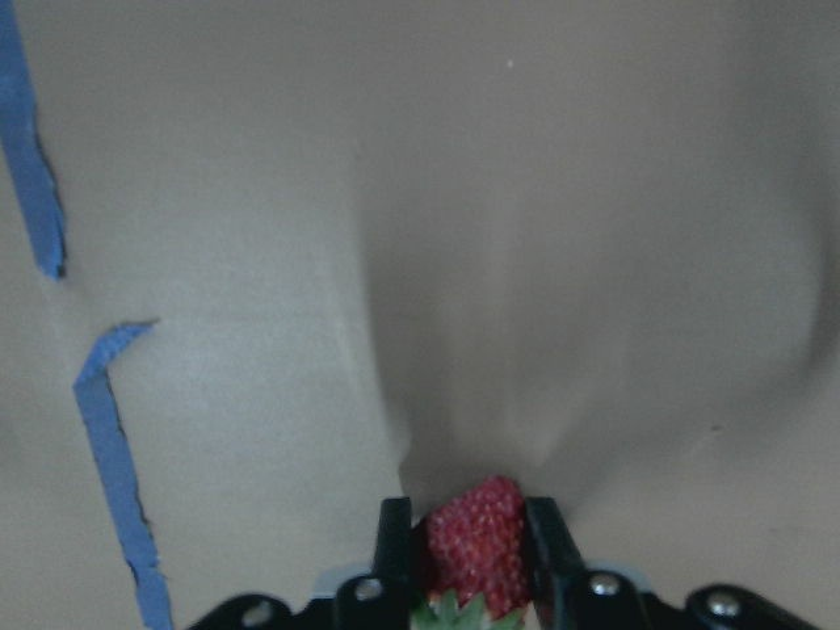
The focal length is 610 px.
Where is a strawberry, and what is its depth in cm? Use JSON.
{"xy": [474, 534], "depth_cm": 14.1}
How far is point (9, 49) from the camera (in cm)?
11.9
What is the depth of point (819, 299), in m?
0.14
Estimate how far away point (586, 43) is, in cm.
11.6
